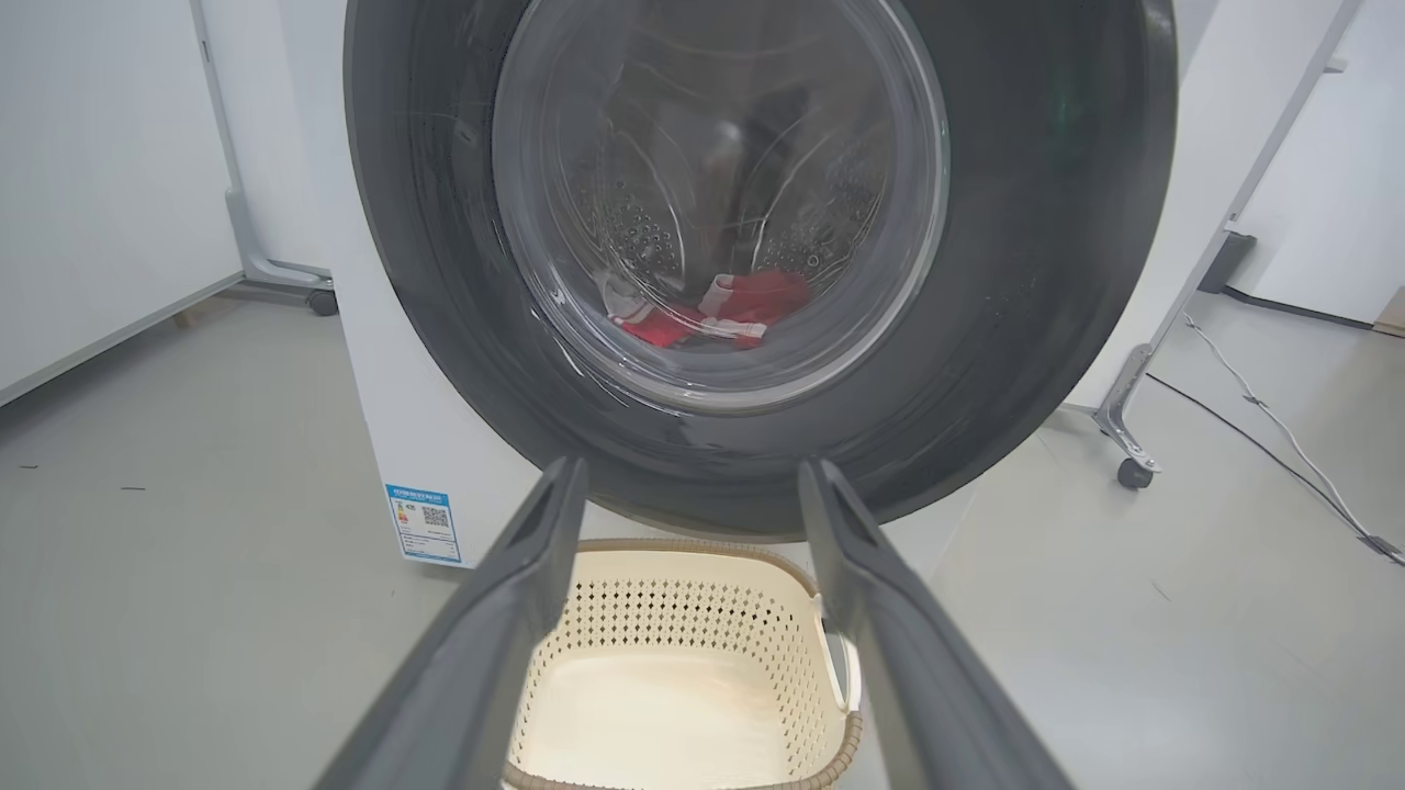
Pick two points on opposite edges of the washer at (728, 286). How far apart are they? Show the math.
Real size ≈ 54.3 cm
Edges: (337, 286), (1132, 286)
Apparent size = 1132 - 337 = 795 px
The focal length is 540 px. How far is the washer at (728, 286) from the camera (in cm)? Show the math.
Depth = focal length · real size / apparent size = 540 · 54.3 / 795 = 36.9 cm
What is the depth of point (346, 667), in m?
0.510
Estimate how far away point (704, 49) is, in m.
0.352
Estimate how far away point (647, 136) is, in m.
0.401
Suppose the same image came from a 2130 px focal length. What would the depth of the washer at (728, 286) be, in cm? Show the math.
Depth = focal length · real size / apparent size = 2130 · 54.3 / 795 = 145.5 cm
